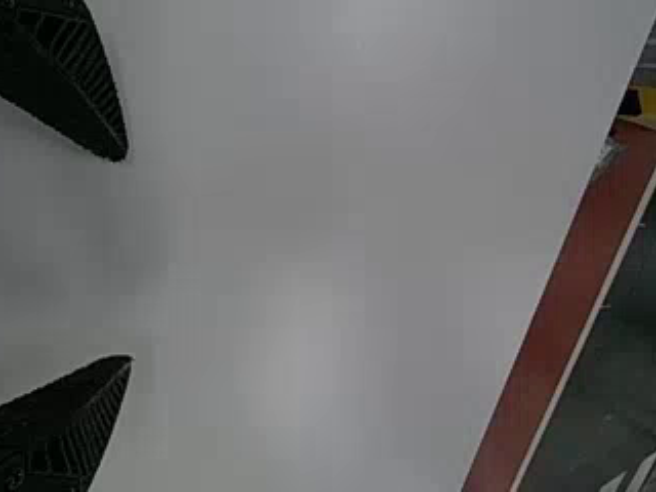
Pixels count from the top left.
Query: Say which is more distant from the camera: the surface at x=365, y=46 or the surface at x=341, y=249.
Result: surface at x=341, y=249
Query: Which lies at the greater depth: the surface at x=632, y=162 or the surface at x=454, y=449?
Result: surface at x=632, y=162
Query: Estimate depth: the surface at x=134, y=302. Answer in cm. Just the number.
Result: 26
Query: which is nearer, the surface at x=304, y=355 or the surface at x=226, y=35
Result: surface at x=226, y=35
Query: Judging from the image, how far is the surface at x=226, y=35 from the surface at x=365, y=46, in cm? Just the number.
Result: 8
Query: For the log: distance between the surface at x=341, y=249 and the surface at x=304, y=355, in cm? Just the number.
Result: 8
